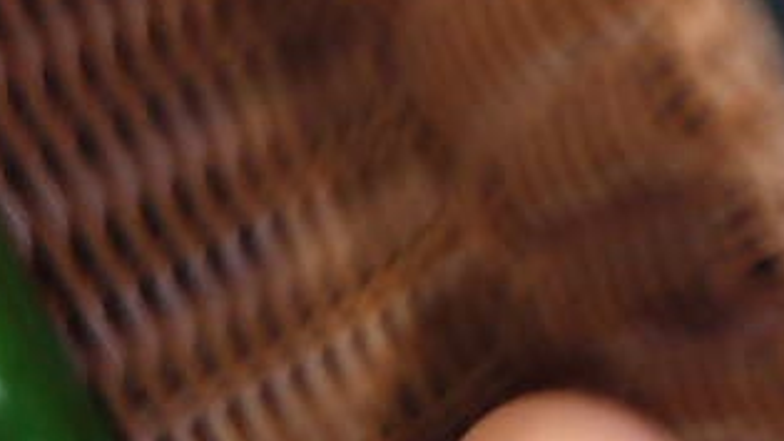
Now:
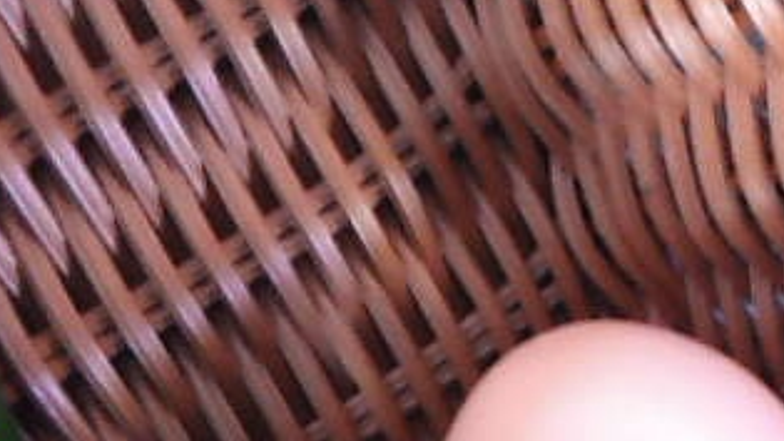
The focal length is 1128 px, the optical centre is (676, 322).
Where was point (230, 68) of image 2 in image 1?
[280, 220]
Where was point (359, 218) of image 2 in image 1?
[369, 322]
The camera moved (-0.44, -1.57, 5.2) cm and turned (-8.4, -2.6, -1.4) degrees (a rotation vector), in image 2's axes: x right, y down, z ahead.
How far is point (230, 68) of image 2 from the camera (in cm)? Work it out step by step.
In image 1: (280, 220)
Lens distortion: small
Without the rotation = (280, 220) rotated by (8.4, 2.6, 1.4) degrees = (332, 43)
Disparity in x = 332 - 230 = 102 px
Pixels from centre = 332 - 676 = -344 px
Depth = (focal length * move right - pixels from centre * move ahead) / disparity = (1128 * (-0.44) - (-344) * 5.2) / 102 = (-496.32 - (-1788.8)) / 102 = 1292.48 / 102 = 12.7 cm
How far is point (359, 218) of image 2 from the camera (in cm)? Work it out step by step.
In image 1: (369, 322)
Lens distortion: small
Without the rotation = (369, 322) rotated by (8.4, 2.6, 1.4) degrees = (422, 149)
Disparity in y = 149 - 218 = -69 px
Pixels from centre = 149 - 322 = -173 px
Depth = (focal length * move down - pixels from centre * move ahead) / disparity = (1128 * (-1.57) - (-173) * 5.2) / (-69) = (-1770.96 - (-899.6)) / (-69) = -871.36 / (-69) = 12.6 cm
